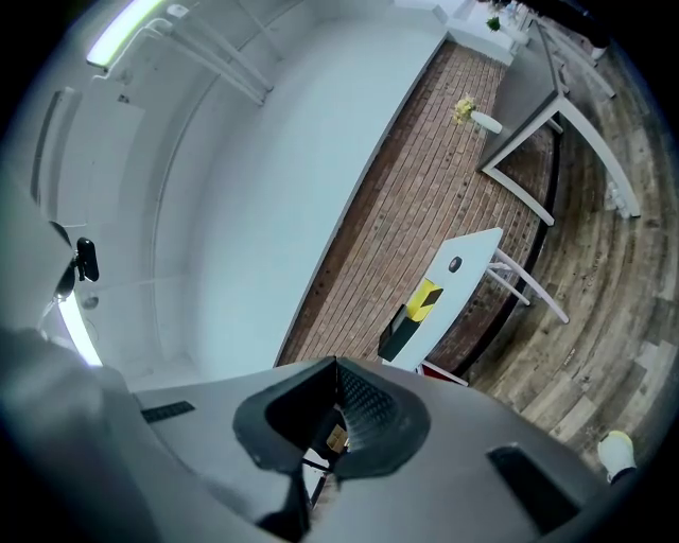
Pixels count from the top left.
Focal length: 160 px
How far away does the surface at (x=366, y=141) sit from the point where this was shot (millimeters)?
834 mm

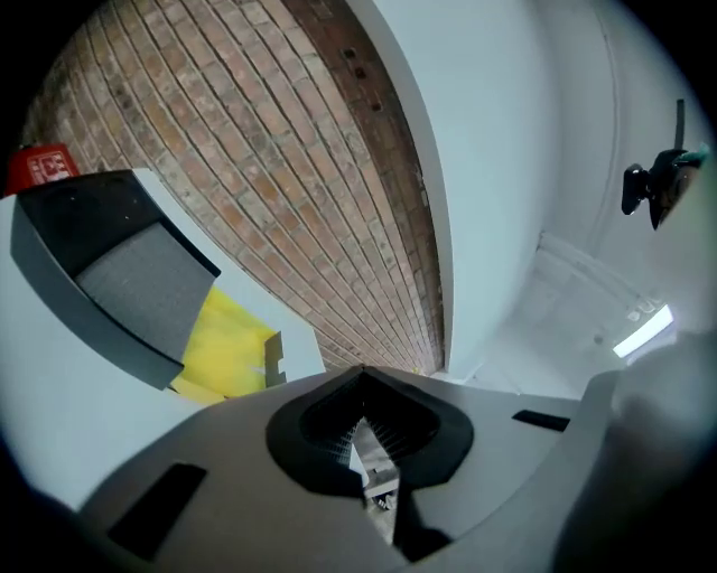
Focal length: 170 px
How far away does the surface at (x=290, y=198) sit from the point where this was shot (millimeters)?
416 mm

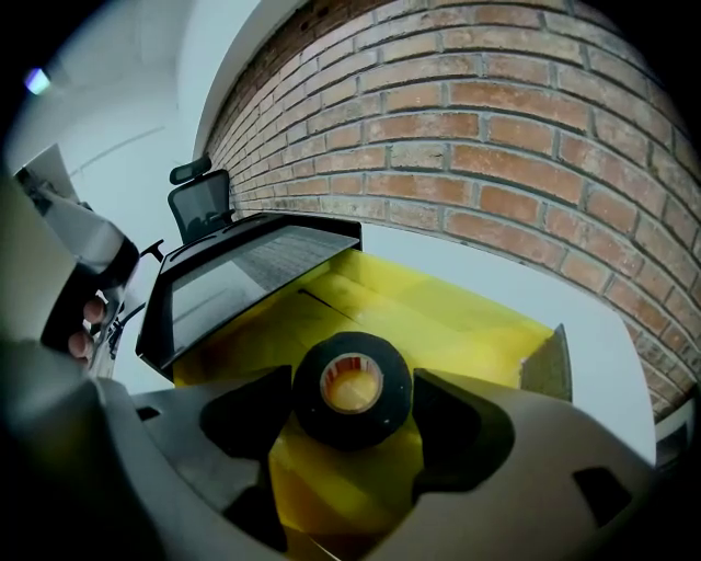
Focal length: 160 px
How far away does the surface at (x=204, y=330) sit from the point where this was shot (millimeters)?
80 mm

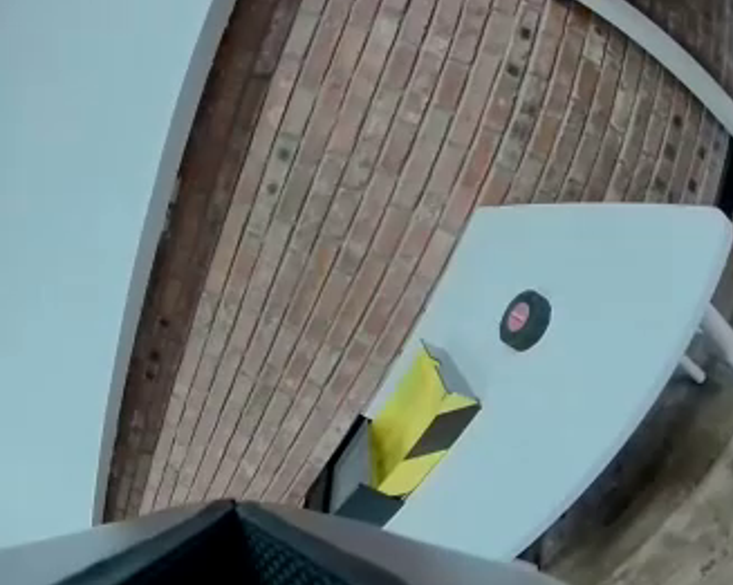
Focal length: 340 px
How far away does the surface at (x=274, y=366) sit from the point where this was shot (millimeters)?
831 mm

